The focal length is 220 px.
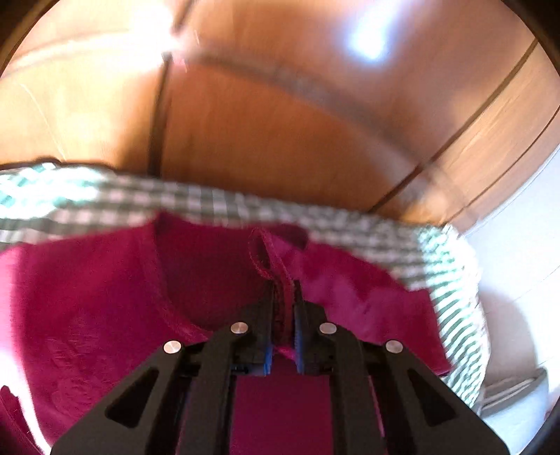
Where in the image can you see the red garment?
(88,297)

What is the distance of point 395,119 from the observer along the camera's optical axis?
235 mm

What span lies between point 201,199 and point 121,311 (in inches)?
5.79

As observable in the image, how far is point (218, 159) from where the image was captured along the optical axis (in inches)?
9.94

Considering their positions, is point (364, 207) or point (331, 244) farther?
point (364, 207)

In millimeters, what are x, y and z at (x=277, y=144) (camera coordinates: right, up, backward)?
(-3, 115, -252)

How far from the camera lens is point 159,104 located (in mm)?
171

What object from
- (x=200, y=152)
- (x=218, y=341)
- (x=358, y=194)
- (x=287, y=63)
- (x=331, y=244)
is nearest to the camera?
(x=218, y=341)

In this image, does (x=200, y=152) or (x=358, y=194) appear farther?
(x=358, y=194)

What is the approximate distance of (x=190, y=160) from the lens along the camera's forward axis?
242mm

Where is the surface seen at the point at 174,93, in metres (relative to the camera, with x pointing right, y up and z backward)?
(-0.107, 0.146, -0.167)

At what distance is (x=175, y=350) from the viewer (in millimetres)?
63

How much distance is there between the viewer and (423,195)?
40.7 cm

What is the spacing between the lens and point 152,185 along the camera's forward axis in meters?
0.203

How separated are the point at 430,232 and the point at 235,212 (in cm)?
56.6

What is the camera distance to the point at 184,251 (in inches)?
5.92

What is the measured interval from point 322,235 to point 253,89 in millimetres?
197

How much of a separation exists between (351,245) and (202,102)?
26.9 centimetres
